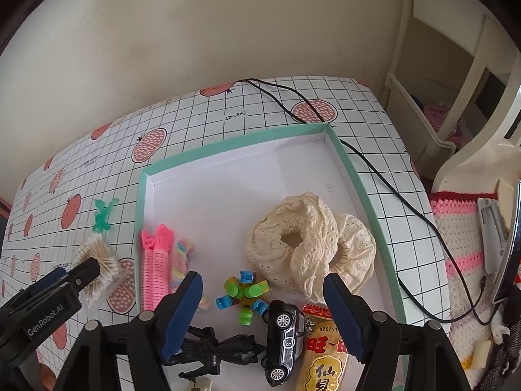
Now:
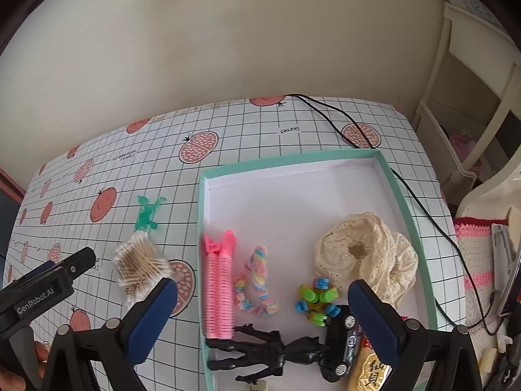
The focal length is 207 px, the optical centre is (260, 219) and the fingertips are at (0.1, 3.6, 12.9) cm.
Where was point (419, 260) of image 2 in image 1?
[378, 245]
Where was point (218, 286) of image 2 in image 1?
[152, 281]
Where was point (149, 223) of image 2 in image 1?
[103, 225]
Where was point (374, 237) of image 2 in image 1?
[308, 221]
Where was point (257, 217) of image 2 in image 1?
[195, 209]
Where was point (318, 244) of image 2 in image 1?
[250, 233]
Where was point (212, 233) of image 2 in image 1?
[151, 229]
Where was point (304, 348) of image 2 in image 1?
[238, 347]
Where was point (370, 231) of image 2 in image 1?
[305, 214]
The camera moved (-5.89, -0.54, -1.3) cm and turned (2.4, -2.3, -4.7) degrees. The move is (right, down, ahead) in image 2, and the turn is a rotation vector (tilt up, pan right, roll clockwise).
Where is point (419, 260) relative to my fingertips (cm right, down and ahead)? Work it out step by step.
Same point in image 1: (378, 245)
Lens distortion: too large to triangulate
Estimated depth: about 16.8 cm
Right of the camera: about 16.9 cm
Down from the camera: about 4.4 cm
Offset = (right, down, depth) - fingertips = (16.9, 4.4, 16.8) - (0.1, 3.6, 12.9) = (16.8, 0.8, 3.9) cm
Is that point where the fingertips would close? no
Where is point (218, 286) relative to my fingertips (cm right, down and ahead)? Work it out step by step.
Same point in image 1: (152, 281)
Lens distortion: too large to triangulate
Estimated depth: about 18.0 cm
Right of the camera: about -3.9 cm
Down from the camera: about 6.2 cm
Offset = (right, down, depth) - fingertips = (-3.9, 6.2, 18.0) - (0.1, 3.6, 12.9) = (-4.0, 2.6, 5.1) cm
Is that point where the fingertips would close? no
